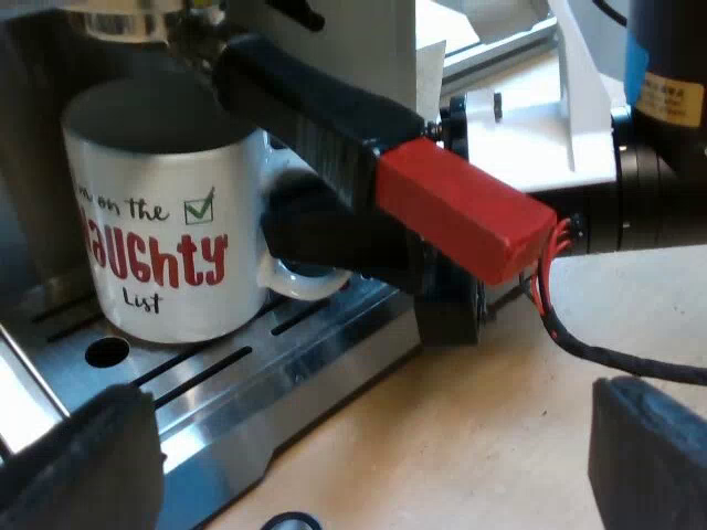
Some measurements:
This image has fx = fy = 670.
Operator: Assuming the axes x right, y down, z forward, what is the location of the mug in mm relative to the camera?
Robot: (-77, -24, 265)
